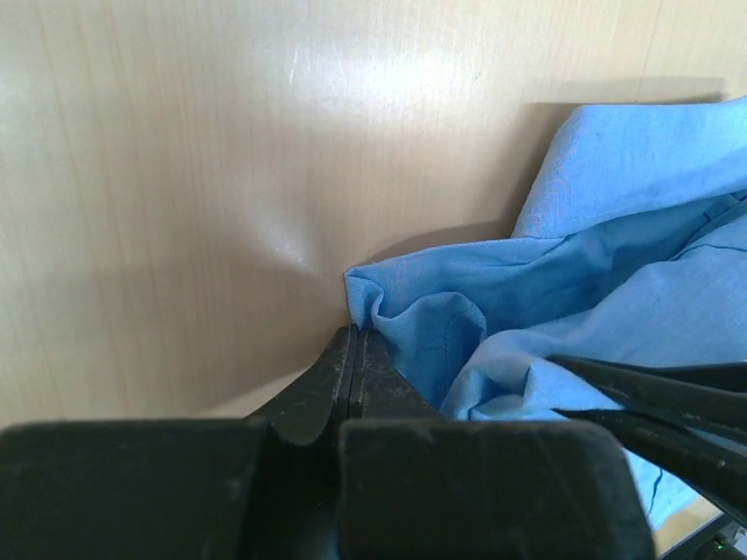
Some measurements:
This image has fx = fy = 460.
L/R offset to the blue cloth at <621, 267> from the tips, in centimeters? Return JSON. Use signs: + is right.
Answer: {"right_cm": 9.6}
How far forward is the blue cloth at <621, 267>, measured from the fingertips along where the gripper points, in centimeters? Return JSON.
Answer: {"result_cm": 2.9}
